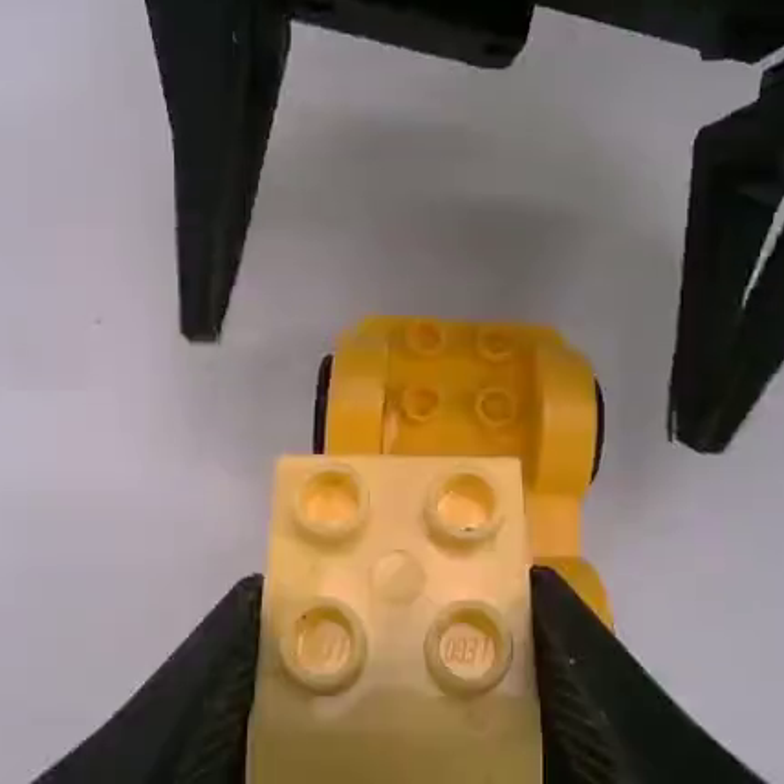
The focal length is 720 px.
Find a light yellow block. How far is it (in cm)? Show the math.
Position in the image: (398, 645)
Endpoints: (262, 620), (530, 620)
Apparent size = 530 - 262 = 268 px
Physical size ~ 3.1 cm
Distance from the camera = focal length * physical size / apparent size = 720 * 3.1 / 268 = 8.3 cm
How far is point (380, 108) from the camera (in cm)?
23.1
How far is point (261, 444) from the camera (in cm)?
17.4
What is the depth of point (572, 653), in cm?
7.0
